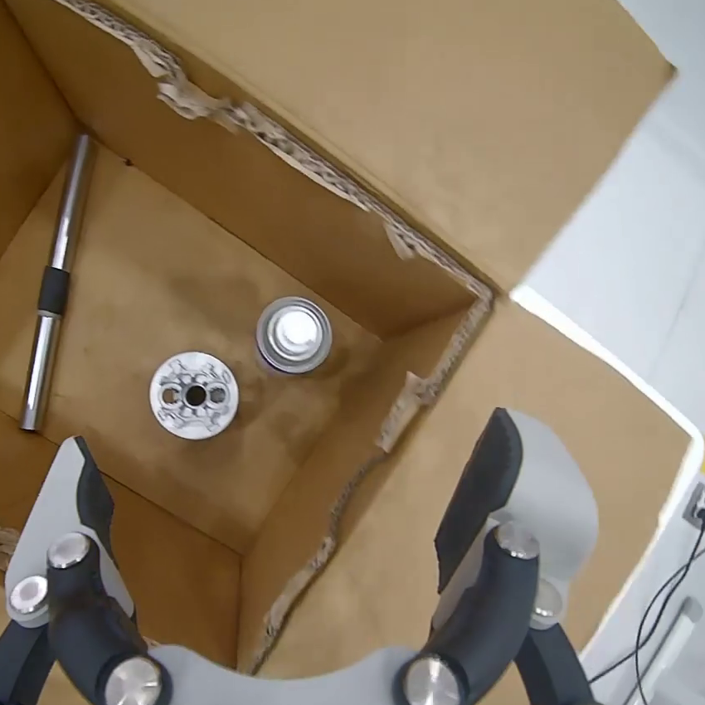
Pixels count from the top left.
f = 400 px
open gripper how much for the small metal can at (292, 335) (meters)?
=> 0.054 m.
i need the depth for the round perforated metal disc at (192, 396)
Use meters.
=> 0.283 m.
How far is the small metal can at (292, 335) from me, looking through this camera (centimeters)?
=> 28.3 cm.
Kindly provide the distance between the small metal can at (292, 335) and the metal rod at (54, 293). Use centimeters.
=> 18.3 cm.
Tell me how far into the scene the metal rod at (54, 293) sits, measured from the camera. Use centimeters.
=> 30.0 cm.
